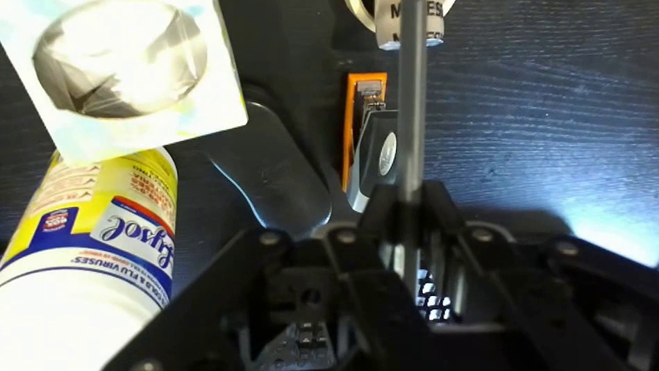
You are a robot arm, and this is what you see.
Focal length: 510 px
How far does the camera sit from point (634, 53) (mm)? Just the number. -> 498
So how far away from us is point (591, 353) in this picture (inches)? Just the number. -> 3.2
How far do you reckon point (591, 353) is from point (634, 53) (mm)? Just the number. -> 512
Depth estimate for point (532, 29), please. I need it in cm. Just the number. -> 45.9
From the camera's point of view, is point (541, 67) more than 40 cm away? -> Yes
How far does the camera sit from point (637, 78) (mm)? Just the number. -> 516
